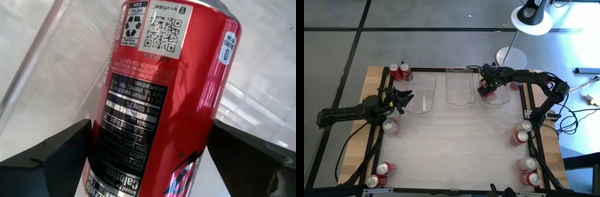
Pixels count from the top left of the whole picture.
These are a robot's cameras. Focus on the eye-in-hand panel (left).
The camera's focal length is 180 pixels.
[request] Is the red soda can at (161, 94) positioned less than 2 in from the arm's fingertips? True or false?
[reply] True
